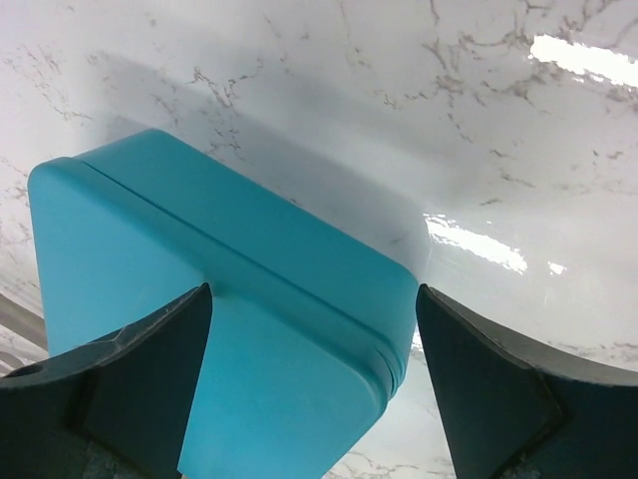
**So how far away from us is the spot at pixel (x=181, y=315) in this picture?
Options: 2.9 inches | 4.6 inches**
4.6 inches

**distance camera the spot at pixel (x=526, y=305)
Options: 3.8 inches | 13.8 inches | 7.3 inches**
7.3 inches

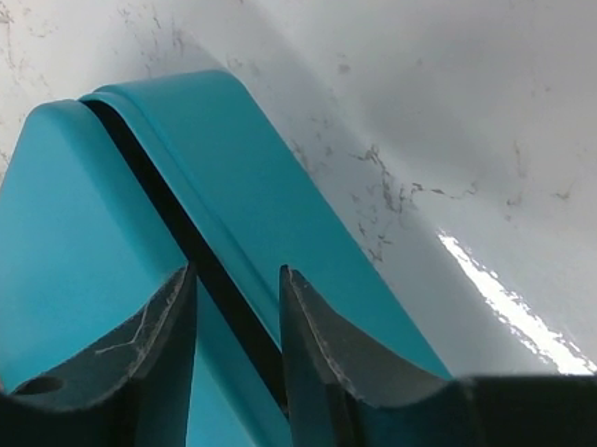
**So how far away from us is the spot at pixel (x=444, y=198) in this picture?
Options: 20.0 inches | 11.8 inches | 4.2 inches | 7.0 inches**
7.0 inches

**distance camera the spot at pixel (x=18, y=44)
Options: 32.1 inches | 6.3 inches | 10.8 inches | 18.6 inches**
10.8 inches

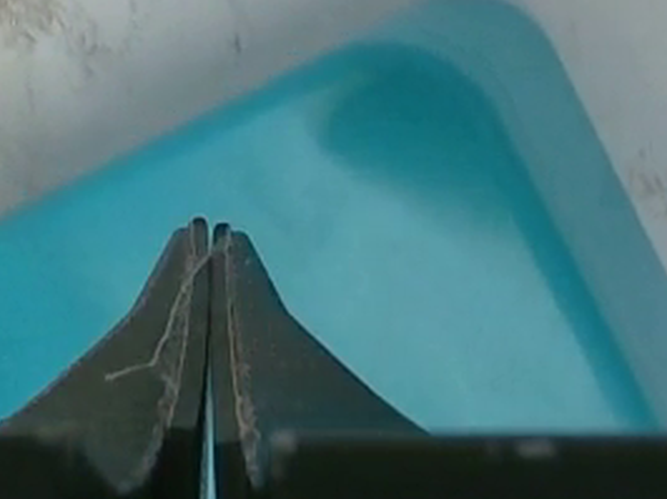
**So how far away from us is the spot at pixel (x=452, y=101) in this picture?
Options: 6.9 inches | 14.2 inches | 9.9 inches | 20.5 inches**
6.9 inches

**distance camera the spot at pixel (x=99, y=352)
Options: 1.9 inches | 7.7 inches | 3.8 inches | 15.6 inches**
3.8 inches

